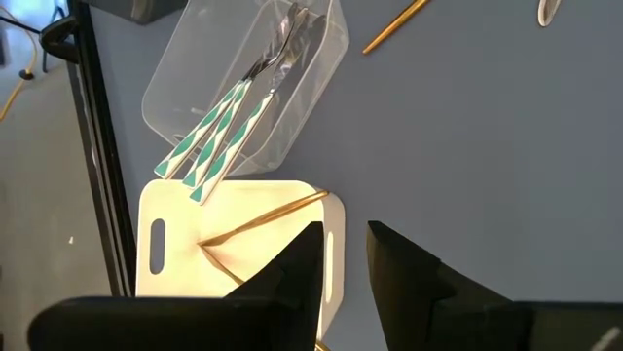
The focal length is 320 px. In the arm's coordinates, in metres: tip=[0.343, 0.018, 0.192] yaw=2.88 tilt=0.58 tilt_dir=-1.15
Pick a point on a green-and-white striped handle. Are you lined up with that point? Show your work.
Green-and-white striped handle: at (167, 167)
Going straight down, the gripper lands at: (407, 218)
Gap right in the image ~ -0.189 m
Gap up in the image ~ 0.046 m
Image right, in the arm's axes = (cos(yaw), sin(yaw)) = (cos(2.88), sin(2.88)) = (-0.966, 0.259)
Image up, in the arm's axes = (-sin(yaw), cos(yaw)) = (-0.259, -0.966)
Move = gap right * image right + gap up * image up = -0.189 * (-0.966, 0.259) + 0.046 * (-0.259, -0.966) = (0.171, -0.093) m
Goal = tip + move = (0.343, 0.018) + (0.171, -0.093) = (0.514, -0.075) m
Length of the move = sqrt(0.171**2 + (-0.093)**2) = 0.195 m
Lined up (within 0.02 m)? 0.195 >= 0.02, so no
